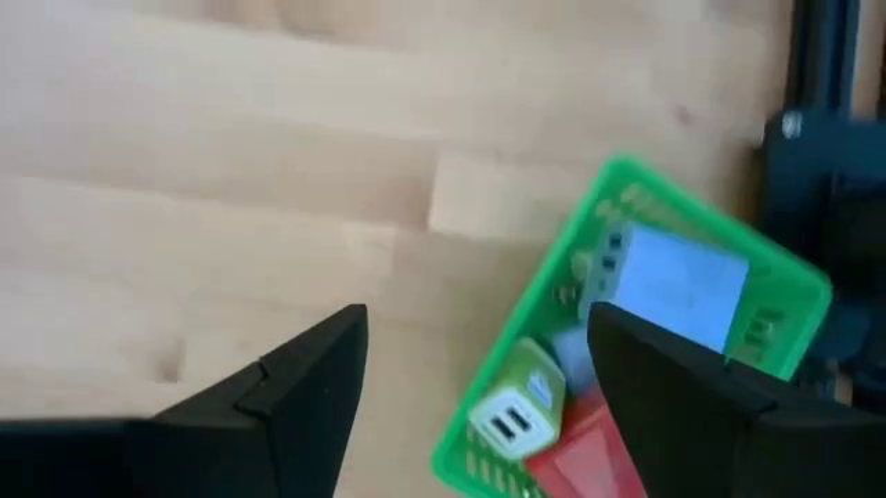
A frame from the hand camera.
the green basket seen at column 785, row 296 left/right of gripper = right
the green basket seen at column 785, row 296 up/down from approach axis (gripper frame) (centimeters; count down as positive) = 3.5
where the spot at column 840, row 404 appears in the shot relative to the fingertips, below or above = below
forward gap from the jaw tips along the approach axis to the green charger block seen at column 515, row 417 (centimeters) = 5.2
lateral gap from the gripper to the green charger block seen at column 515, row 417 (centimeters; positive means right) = 1.9
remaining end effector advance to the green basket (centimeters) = 8.4
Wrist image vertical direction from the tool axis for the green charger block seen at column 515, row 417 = down
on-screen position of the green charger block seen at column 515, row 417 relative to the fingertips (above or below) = below
